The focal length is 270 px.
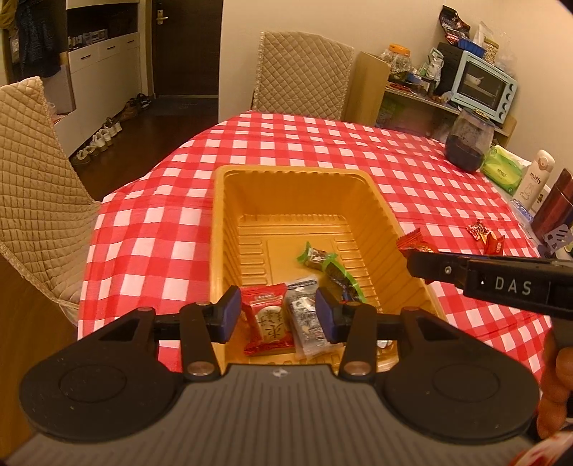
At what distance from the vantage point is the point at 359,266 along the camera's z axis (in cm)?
33.4

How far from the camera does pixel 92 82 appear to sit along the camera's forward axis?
1622mm

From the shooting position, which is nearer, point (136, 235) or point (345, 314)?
point (345, 314)

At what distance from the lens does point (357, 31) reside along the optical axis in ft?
3.574

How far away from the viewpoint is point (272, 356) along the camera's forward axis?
240 millimetres

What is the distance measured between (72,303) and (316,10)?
160.1cm

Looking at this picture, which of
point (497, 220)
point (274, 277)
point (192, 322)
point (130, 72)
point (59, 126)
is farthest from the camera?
point (130, 72)

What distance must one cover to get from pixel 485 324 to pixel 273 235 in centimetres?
33.6

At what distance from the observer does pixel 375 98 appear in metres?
1.051

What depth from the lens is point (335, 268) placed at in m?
0.286

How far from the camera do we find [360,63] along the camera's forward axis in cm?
117.5

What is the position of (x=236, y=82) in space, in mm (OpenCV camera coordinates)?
(-235, -793, 1311)

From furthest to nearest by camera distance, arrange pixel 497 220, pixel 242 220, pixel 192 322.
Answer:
pixel 497 220, pixel 242 220, pixel 192 322

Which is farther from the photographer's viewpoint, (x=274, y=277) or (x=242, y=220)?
(x=242, y=220)

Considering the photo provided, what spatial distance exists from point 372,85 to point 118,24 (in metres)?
2.574

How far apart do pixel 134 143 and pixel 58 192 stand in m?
1.553

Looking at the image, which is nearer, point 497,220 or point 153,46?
point 497,220

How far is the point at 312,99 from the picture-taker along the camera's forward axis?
3.824ft

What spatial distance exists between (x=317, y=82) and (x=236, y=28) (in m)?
0.538

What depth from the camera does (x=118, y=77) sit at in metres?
1.989

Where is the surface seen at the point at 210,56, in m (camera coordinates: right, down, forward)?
(-0.755, -1.878, 2.453)

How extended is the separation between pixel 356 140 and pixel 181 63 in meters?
2.843

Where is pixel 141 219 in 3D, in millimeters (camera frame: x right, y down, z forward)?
(-196, -10, 345)
